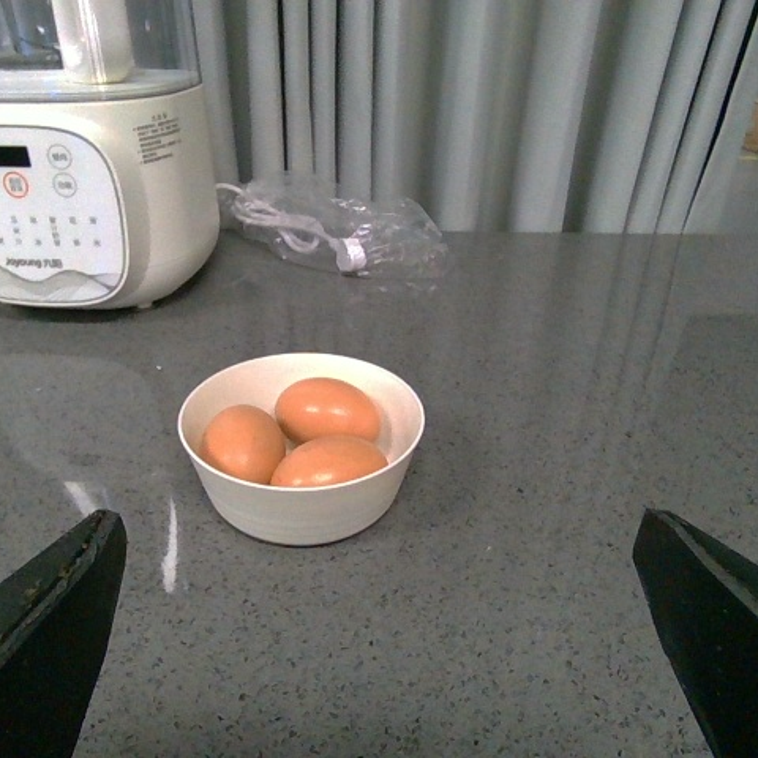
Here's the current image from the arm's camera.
Compute the lateral displacement of the white bowl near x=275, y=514 from the center of the fingertips.
1: 27 mm right 2: 27 mm left
2
Is the white kitchen appliance to your left, gripper-wise?
1: No 2: Yes
2
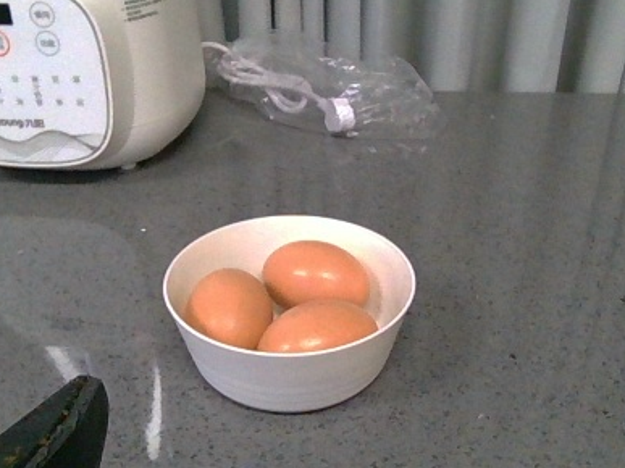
Compute the lateral displacement of the white kitchen appliance from the center of the fingertips.
1: 180 mm left 2: 180 mm right
1
Is the white bowl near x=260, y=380 to your left, gripper-wise?
1: No 2: Yes
2
